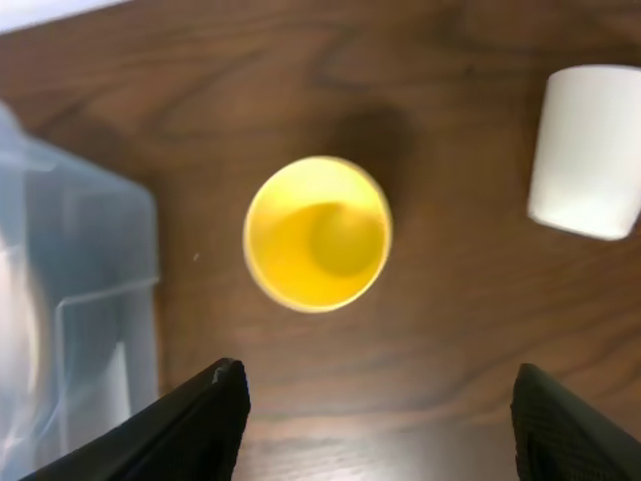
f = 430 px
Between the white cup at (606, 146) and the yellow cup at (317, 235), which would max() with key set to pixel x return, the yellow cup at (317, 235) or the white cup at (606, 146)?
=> The white cup
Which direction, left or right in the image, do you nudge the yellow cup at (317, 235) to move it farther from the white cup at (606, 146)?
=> Left
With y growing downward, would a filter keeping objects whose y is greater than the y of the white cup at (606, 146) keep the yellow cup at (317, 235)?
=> Yes
